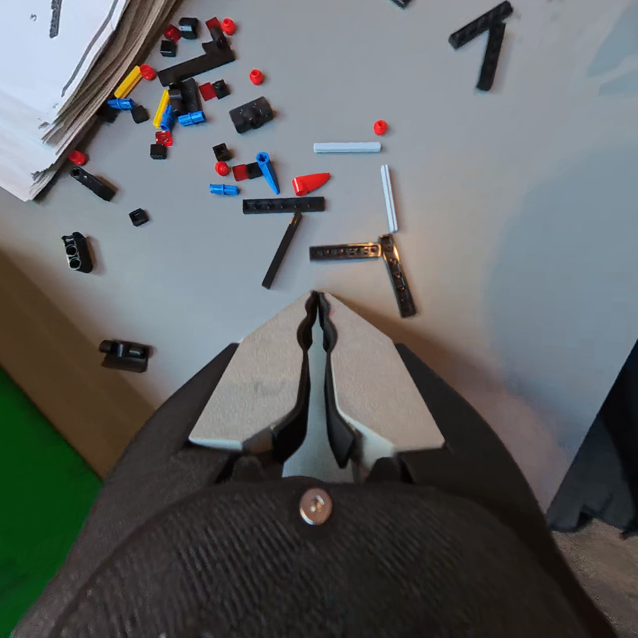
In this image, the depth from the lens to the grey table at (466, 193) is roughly 15.6 cm.
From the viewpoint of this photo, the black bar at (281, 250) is 15.2 cm away.
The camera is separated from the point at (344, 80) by 16.4 cm.
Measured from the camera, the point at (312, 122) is 16.3 cm away.
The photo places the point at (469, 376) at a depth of 14.8 cm.
